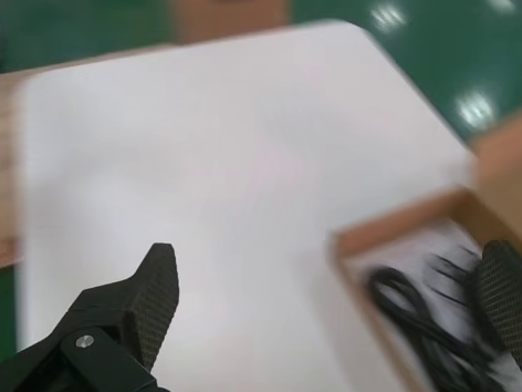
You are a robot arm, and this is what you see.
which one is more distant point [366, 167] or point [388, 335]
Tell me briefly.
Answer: My answer is point [366, 167].
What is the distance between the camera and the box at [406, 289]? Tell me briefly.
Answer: Approximately 481 mm.
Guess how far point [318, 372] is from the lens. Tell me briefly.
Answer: Roughly 455 mm.
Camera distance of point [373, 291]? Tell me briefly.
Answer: Approximately 489 mm.
